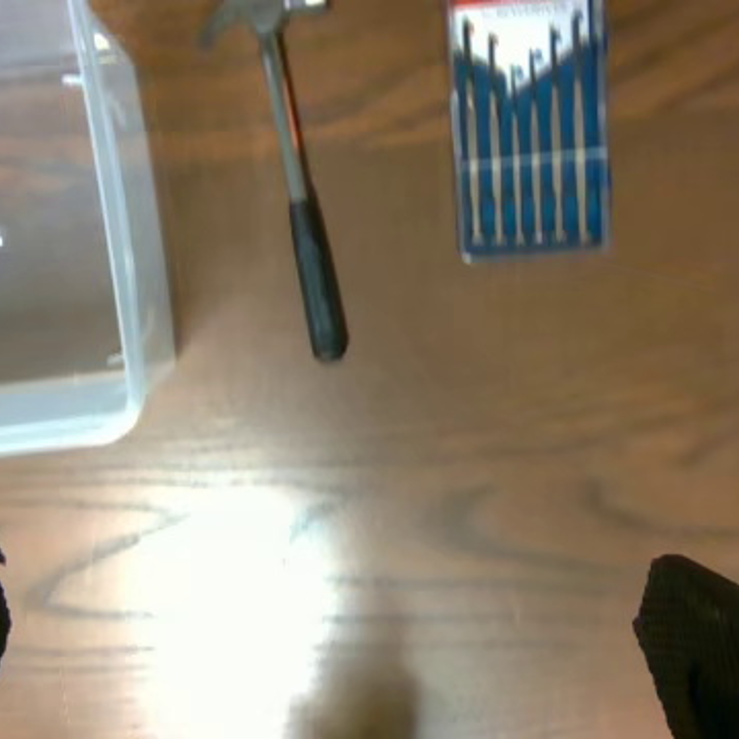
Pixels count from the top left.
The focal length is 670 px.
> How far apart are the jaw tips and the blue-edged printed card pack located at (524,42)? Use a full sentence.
The blue-edged printed card pack is located 30.9 centimetres from the end effector's fingertips.
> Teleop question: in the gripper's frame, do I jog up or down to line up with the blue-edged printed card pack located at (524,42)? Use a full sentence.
In the gripper's own frame, the vertical direction toward the blue-edged printed card pack located at (524,42) is up.
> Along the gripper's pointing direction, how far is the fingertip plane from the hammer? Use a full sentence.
The forward offset of the hammer from the gripper's fingertips along the tool axis is 24.9 centimetres.
